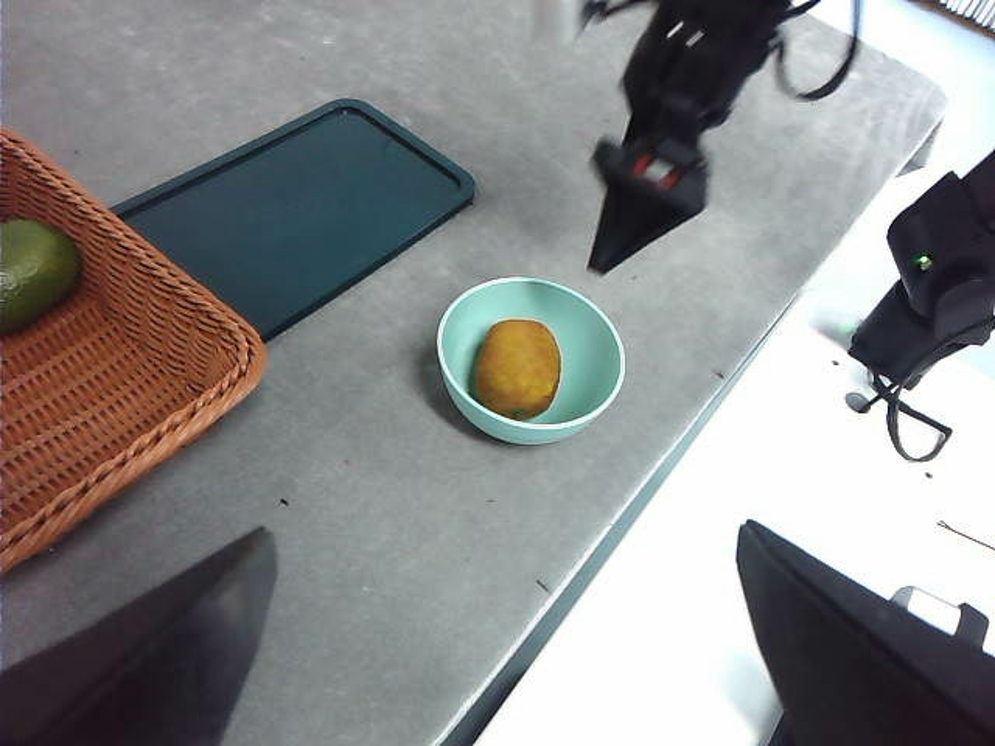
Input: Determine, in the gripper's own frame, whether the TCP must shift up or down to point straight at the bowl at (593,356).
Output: In the gripper frame, pointing straight at the bowl at (593,356) requires the gripper to move down.
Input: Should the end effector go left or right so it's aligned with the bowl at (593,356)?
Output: I'd say right.
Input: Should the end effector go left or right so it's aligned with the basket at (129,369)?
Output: I'd say left.
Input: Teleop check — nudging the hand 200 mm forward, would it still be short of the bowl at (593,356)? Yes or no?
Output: yes
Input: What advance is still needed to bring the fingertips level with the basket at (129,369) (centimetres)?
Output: 30.4 cm.
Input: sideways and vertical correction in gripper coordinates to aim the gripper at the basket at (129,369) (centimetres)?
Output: Move the gripper 23.4 cm to the left and 7.8 cm down.
